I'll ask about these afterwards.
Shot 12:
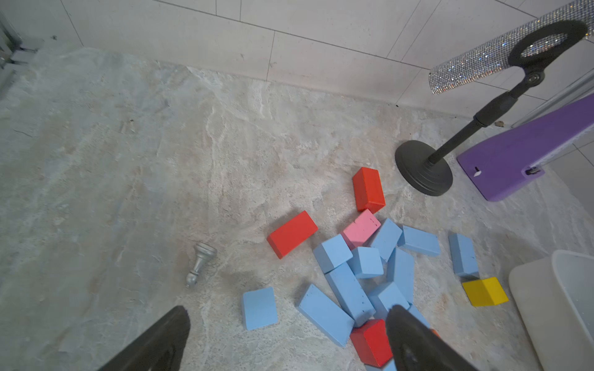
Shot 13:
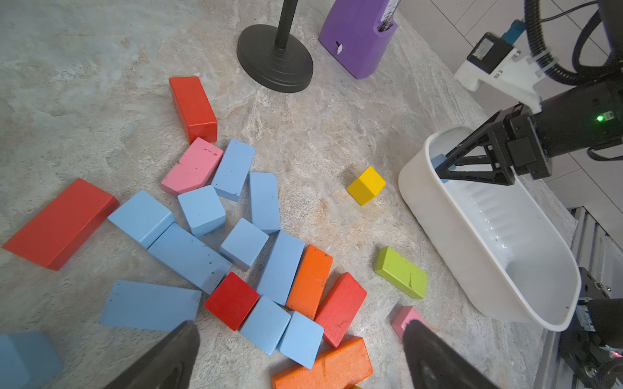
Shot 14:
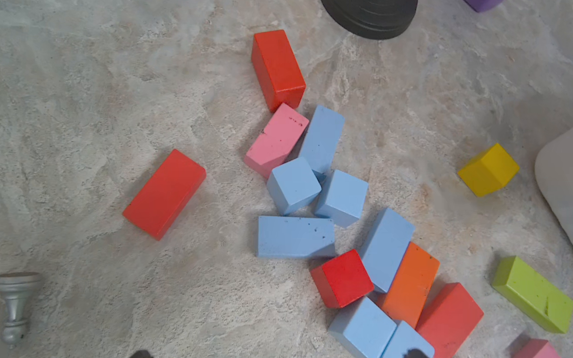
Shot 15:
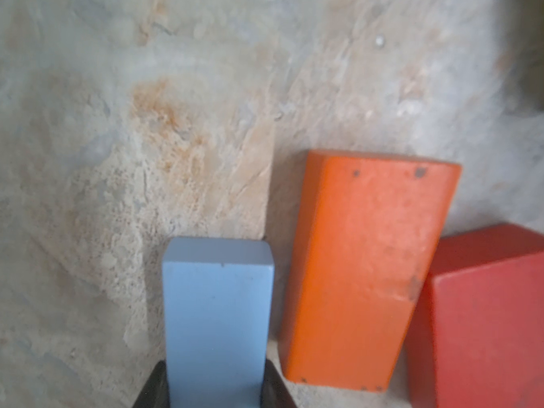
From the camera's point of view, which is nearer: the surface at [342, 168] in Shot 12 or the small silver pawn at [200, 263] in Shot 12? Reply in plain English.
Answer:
It's the small silver pawn at [200, 263] in Shot 12.
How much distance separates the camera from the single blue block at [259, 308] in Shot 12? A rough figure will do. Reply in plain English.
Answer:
I'd say 19 cm.
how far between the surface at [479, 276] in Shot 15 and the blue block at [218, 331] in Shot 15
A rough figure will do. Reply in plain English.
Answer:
Best guess: 6 cm.
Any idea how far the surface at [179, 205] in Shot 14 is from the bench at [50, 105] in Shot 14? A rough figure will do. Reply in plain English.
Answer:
approx 13 cm
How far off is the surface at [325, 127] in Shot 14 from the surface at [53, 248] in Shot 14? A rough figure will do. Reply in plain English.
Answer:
22 cm
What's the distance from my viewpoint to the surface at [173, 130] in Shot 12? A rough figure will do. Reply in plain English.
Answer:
28 cm.
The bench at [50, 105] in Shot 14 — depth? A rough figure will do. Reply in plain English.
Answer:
I'd estimate 23 cm.
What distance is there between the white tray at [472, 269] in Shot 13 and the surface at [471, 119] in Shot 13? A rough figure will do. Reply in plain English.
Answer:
Just about 37 cm.
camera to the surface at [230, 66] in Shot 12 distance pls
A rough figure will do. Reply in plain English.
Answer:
I'd say 39 cm.
